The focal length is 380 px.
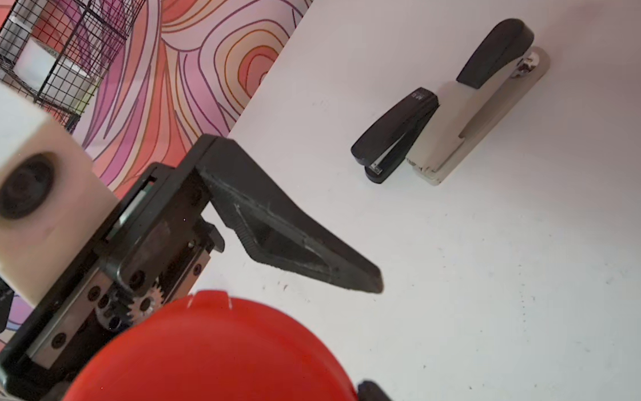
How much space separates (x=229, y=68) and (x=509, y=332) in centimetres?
58.8

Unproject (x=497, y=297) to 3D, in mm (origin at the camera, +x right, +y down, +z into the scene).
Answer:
(140, 75, 376)

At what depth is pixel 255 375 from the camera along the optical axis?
0.254 feet

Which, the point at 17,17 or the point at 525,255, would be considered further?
the point at 17,17

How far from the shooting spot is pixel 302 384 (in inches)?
3.10

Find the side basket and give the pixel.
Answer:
(75, 9)

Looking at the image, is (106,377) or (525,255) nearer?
(106,377)

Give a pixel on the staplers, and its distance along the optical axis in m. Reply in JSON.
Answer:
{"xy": [444, 110], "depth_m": 0.421}

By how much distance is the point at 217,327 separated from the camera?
79 mm

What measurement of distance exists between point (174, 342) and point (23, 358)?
9.7 cm

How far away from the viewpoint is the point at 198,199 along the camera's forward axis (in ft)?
0.557

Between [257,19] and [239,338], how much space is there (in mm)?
731

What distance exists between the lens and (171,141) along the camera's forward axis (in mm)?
702

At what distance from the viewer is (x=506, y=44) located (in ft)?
1.320

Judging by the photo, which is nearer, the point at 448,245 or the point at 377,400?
the point at 377,400

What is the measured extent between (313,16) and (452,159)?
399 mm

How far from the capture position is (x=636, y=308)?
13.10 inches

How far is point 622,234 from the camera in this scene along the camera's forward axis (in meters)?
0.353

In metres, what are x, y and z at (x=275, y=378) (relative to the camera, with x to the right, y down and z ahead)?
(-0.010, 0.033, 0.078)
